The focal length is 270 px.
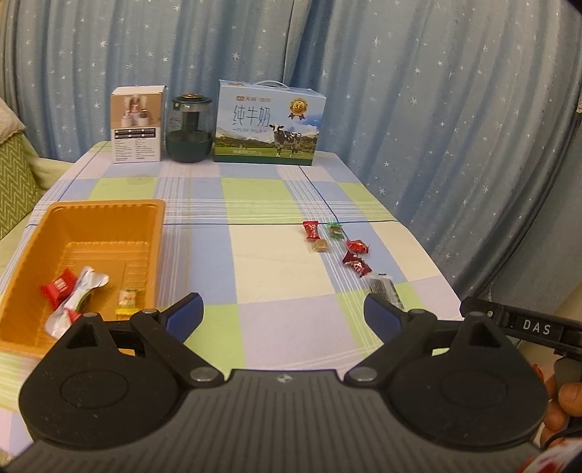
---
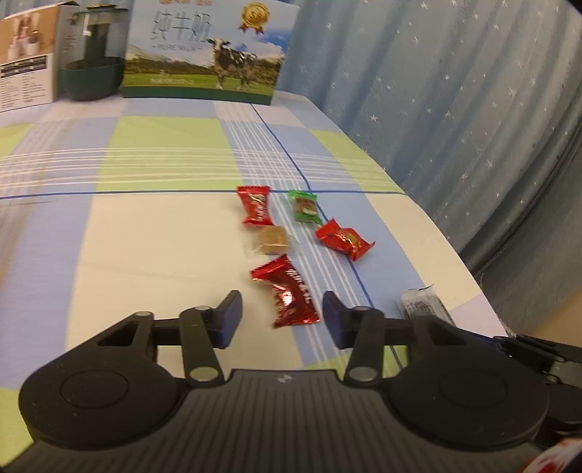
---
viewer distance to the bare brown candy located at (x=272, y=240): 21.1 cm
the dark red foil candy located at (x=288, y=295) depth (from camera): 17.3 cm
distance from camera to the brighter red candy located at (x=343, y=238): 23.0 cm
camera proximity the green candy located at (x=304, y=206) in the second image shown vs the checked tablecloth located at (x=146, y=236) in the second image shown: The checked tablecloth
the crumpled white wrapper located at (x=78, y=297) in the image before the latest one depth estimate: 26.3 cm
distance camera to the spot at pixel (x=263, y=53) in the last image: 39.6 cm
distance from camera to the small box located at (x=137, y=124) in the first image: 55.6 cm
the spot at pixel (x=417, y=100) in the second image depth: 63.9 cm
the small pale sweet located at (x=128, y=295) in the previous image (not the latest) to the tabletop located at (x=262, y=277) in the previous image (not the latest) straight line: 19.5 cm
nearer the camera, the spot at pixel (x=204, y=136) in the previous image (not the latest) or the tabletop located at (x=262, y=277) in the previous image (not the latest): The tabletop located at (x=262, y=277) in the previous image (not the latest)
